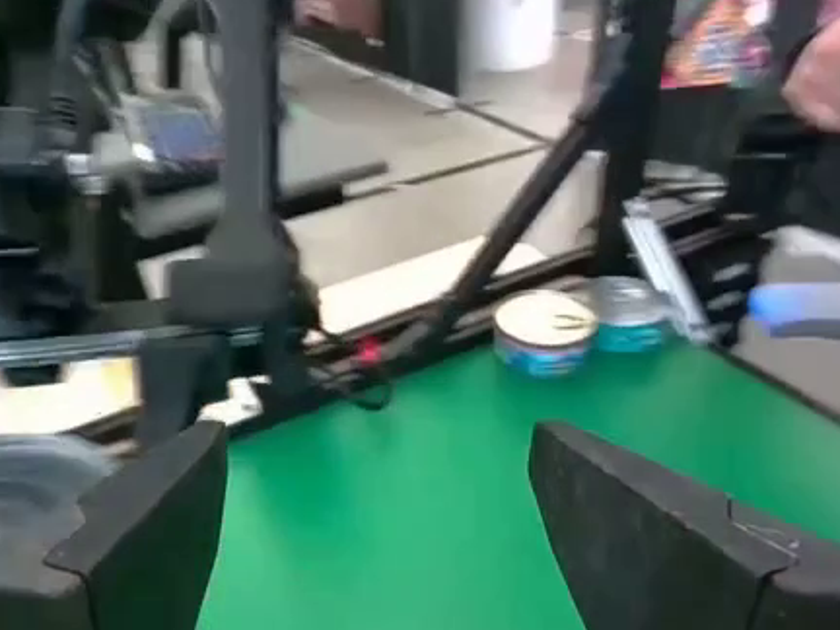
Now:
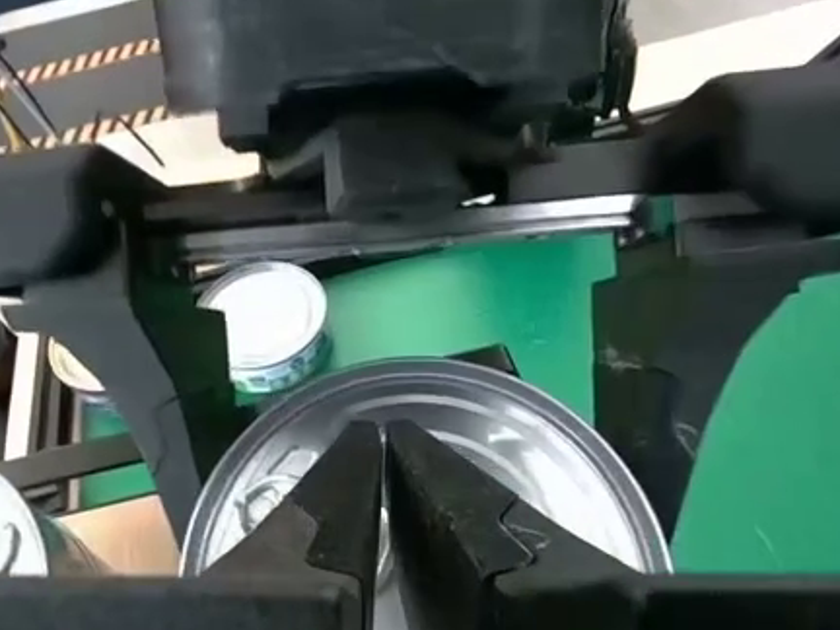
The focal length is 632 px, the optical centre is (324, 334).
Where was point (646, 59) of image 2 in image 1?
[365, 284]
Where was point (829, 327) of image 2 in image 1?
[489, 475]
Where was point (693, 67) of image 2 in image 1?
[397, 288]
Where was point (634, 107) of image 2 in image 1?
[354, 322]
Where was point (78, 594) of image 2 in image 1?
on the gripper
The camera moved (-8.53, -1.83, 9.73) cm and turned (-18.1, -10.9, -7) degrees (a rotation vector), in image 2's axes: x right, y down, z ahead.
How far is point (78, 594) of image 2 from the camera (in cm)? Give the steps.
In image 1: it moves with the camera, so can't triangulate
Depth ≈ 3.4 cm
